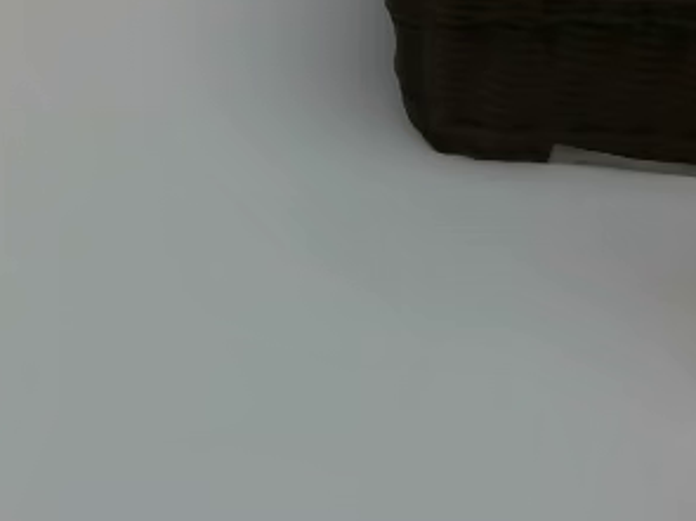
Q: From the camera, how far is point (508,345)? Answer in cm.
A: around 48.8 centimetres
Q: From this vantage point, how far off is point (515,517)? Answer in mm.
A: around 441 millimetres
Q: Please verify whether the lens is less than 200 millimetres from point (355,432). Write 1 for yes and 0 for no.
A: 0
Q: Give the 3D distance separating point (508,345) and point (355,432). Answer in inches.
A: around 2.6 inches
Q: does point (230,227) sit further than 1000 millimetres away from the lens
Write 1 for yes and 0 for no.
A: 0
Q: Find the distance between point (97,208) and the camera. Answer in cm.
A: around 51.5 centimetres
